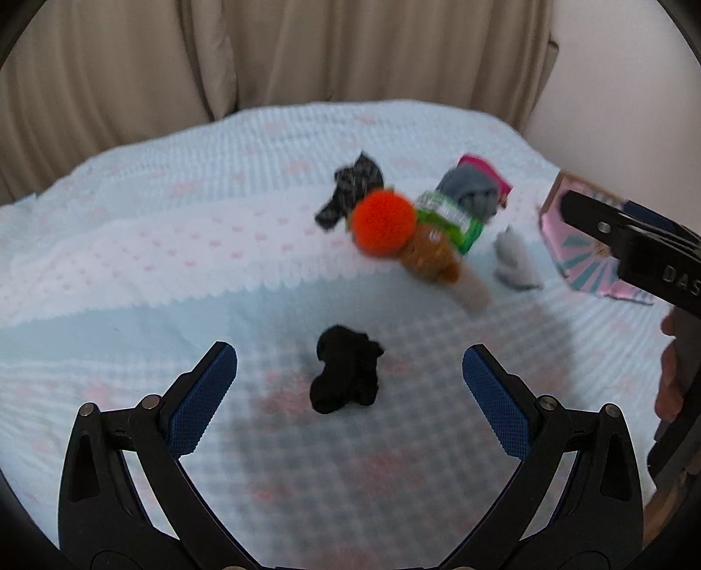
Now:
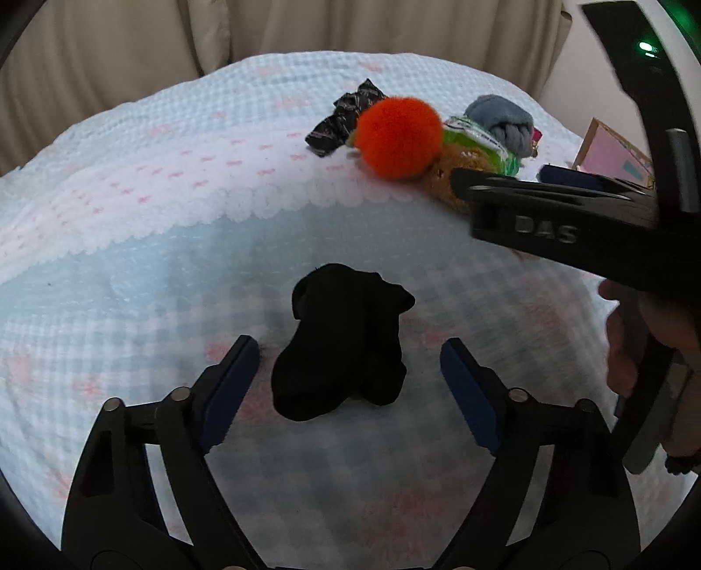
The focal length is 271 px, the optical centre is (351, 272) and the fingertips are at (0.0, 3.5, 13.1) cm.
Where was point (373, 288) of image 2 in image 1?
[361, 343]
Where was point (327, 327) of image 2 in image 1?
[337, 366]
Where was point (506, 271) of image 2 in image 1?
[454, 322]
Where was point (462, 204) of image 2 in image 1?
[427, 273]
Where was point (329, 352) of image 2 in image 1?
[339, 379]
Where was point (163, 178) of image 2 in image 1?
[203, 245]
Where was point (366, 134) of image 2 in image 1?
[358, 225]
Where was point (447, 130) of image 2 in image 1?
[420, 211]
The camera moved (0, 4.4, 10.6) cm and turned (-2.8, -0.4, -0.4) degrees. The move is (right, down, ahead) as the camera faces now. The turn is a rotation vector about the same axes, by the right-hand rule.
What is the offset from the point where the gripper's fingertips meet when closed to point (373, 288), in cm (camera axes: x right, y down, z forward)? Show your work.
In image 1: (361, 343)
Lens distortion: too large to triangulate
Depth by eye: about 13.2 cm
Right of the camera = (x - centre x) * depth / focal length = (373 - 351) * 13.2 / 271 = 1.1 cm
Down from the camera = (y - centre y) * depth / focal length = (288 - 272) * 13.2 / 271 = 0.8 cm
From the fingertips = (right, down, depth) - fingertips = (1.1, 0.8, 13.2) - (0.0, 3.5, 13.1) = (1.1, -2.7, 0.1) cm
Is that point where the fingertips would close? no
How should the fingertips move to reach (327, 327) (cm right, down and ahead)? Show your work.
In image 1: (337, 366)
Lens distortion: too large to triangulate
Depth by eye: about 11.6 cm
Right of the camera = (x - centre x) * depth / focal length = (327 - 351) * 11.6 / 271 = -1.0 cm
Down from the camera = (y - centre y) * depth / focal length = (327 - 272) * 11.6 / 271 = 2.4 cm
From the fingertips = (right, down, depth) - fingertips = (-1.0, 2.4, 11.6) - (0.0, 3.5, 13.1) = (-1.0, -1.1, -1.5) cm
Is that point where the fingertips would close? maybe
